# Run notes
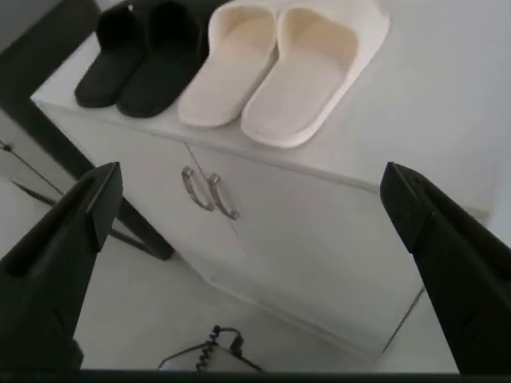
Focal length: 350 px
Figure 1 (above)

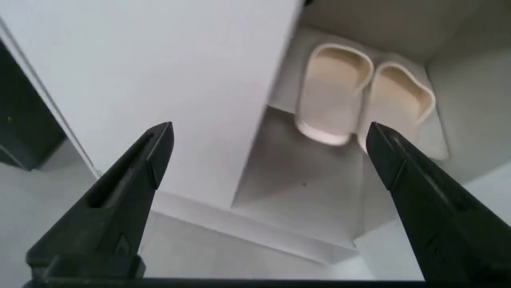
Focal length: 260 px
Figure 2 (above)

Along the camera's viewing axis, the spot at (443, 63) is 0.416 m out.
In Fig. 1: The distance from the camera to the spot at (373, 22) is 0.419 m.
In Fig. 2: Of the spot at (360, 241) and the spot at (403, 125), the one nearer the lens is the spot at (403, 125).
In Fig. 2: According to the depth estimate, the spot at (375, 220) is 0.464 m from the camera.
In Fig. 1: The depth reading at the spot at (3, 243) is 1.226 m.
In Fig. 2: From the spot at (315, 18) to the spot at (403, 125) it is 0.222 m.
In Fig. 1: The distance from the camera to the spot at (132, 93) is 0.432 m.
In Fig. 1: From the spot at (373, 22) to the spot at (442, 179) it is 0.206 m.
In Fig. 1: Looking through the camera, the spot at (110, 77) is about 0.454 m away.
